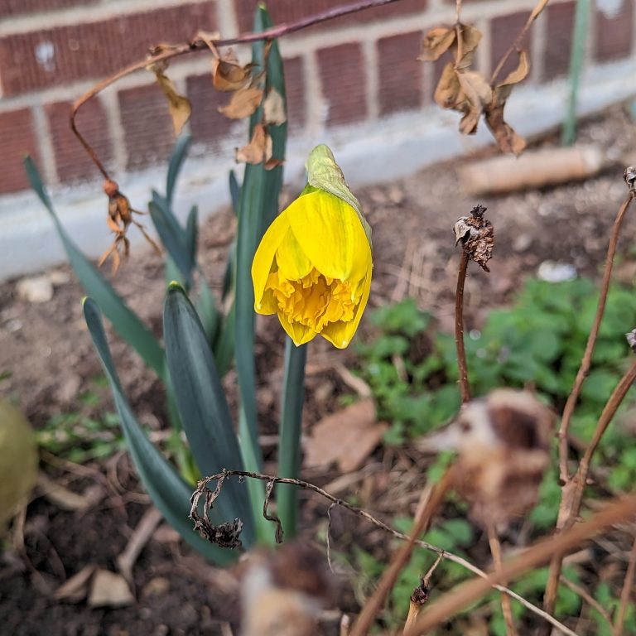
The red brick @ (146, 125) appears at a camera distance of 817 millimetres.
